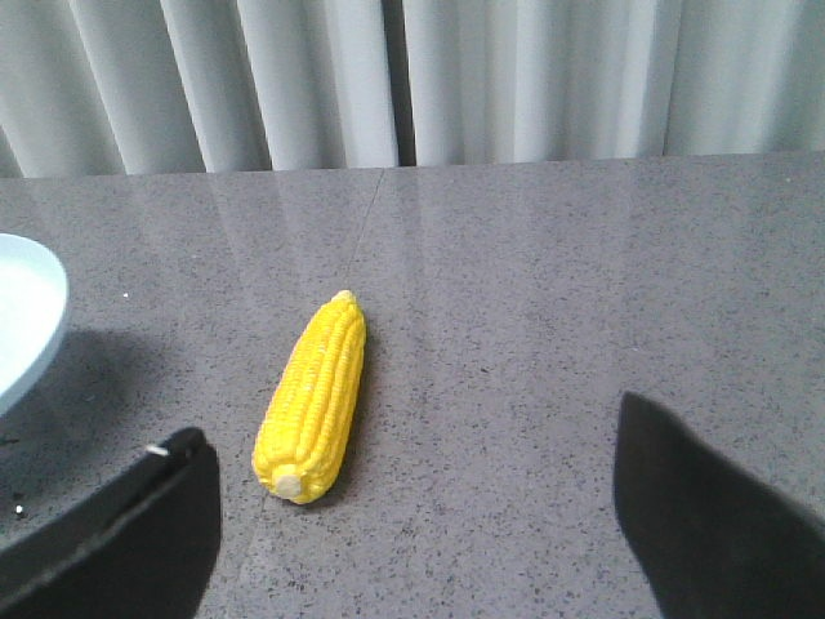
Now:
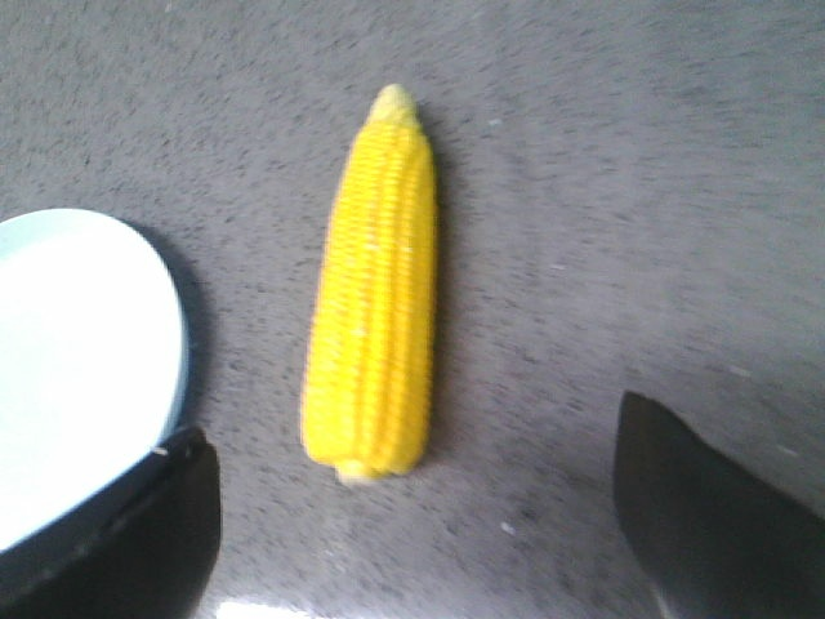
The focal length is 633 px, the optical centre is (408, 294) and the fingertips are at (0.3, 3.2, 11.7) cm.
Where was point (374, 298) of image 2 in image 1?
[319, 375]
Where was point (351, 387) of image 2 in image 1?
[297, 414]
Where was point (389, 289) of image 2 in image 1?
[331, 372]
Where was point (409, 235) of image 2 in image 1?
[347, 351]
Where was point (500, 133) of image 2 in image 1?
[411, 327]
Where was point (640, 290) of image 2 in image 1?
[492, 406]
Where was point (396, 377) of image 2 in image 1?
[327, 417]
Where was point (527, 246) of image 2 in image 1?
[422, 383]
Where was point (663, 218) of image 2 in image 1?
[509, 372]
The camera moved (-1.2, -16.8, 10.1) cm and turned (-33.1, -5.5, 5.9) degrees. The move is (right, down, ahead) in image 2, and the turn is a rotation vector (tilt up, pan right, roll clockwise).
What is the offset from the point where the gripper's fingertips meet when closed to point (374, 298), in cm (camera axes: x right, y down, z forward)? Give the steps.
Match in image 1: (319, 375)
Lens distortion: small
With the camera's turn undone = (319, 375) rotated by (33.1, 5.5, -5.9) degrees = (365, -4)
Shift in y = -4 - 298 = -302 px
Pixels from centre = -4 - 294 = -298 px
Depth = (focal length × move down - pixels from centre × move ahead) / shift = (633 × (-16.8) - (-298) × 10.1) / (-302) = (-10634.4 - (-3009.8)) / (-302) = -7624.6 / (-302) = 25.2 cm
Right of the camera = (x - centre x) × depth / focal length = (374 - 408) × 25.2 / 633 = -1.4 cm
Down from the camera = (y - centre y) × depth / focal length = (298 - 294) × 25.2 / 633 = 0.2 cm
Offset = (right, down, depth) - fingertips = (-1.4, 0.2, 25.2) - (0.3, 3.2, 11.7) = (-1.7, -3.0, 13.5) cm
Between the fingers? no
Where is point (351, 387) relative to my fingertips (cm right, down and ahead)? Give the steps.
Match in image 1: (297, 414)
Lens distortion: small
With the camera's turn undone = (297, 414) rotated by (33.1, 5.5, -5.9) degrees = (349, 43)
Shift in y = 43 - 387 = -344 px
Pixels from centre = 43 - 294 = -251 px
Depth = (focal length × move down - pixels from centre × move ahead) / shift = (633 × (-16.8) - (-251) × 10.1) / (-344) = (-10634.4 - (-2535.1)) / (-344) = -8099.3 / (-344) = 23.5 cm
Right of the camera = (x - centre x) × depth / focal length = (351 - 408) × 23.5 / 633 = -2.1 cm
Down from the camera = (y - centre y) × depth / focal length = (387 - 294) × 23.5 / 633 = 3.5 cm
Offset = (right, down, depth) - fingertips = (-2.1, 3.5, 23.5) - (0.3, 3.2, 11.7) = (-2.4, 0.3, 11.8) cm
Between the fingers? no
